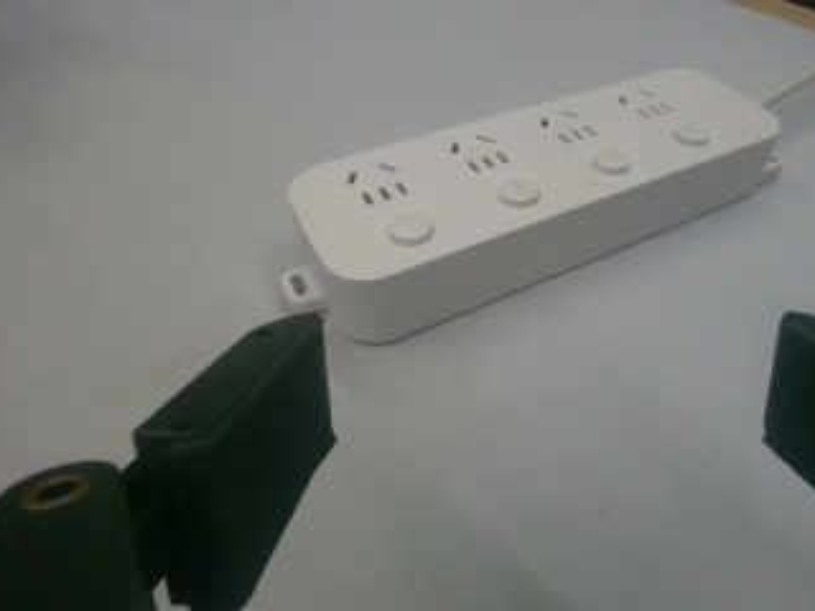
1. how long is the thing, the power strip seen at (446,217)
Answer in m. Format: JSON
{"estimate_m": 0.201}
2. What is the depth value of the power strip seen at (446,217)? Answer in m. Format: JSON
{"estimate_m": 0.187}
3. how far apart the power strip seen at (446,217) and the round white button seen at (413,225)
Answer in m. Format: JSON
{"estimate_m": 0.012}
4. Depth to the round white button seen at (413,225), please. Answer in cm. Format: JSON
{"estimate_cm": 18.2}
